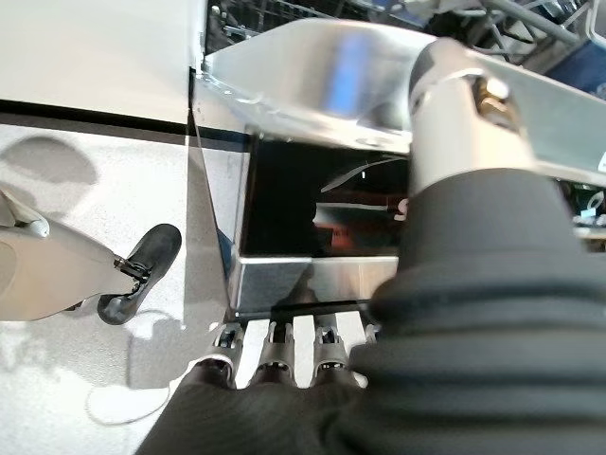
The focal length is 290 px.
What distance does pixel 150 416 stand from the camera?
47.7 cm

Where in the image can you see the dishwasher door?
[312, 75]
